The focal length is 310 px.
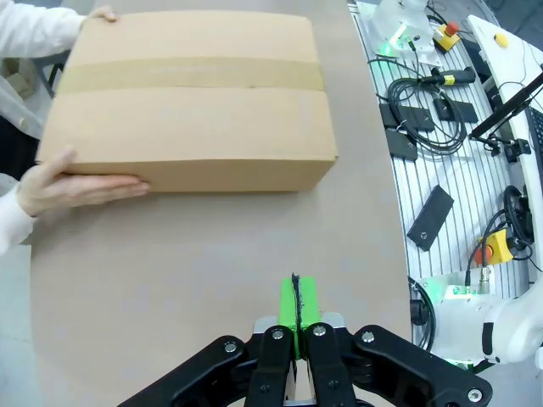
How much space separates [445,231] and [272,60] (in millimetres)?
533

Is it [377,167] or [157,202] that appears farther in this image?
[377,167]

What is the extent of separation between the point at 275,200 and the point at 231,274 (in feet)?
0.406

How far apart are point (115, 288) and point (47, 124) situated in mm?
245

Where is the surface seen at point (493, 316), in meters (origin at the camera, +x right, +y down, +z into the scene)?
(0.373, 0.184, 0.389)

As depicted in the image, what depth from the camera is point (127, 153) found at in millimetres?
320

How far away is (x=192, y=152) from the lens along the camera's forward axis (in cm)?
33.1

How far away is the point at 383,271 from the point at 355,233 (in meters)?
0.073

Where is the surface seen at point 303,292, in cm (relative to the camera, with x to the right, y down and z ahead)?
(1.6, 3.9, 13.5)

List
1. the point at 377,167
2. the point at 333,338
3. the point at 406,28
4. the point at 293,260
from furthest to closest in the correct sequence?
1. the point at 406,28
2. the point at 377,167
3. the point at 293,260
4. the point at 333,338

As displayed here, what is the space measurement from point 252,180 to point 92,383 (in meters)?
0.384

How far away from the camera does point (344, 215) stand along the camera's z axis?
0.454m

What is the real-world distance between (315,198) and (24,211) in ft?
1.377

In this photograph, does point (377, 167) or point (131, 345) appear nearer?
point (131, 345)

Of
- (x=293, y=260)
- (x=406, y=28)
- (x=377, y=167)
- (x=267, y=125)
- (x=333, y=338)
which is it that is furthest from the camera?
(x=406, y=28)

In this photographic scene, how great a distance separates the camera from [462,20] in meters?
2.013

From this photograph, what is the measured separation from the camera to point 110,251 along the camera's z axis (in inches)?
15.87

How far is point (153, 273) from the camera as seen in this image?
0.403m

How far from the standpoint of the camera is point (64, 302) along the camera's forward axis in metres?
0.374

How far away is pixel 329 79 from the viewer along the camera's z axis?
519mm

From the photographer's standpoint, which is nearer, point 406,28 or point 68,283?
point 68,283

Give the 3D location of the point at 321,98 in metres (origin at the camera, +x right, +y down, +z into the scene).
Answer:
(0.068, -0.138, 0.375)

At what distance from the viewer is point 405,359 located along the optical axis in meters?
0.082
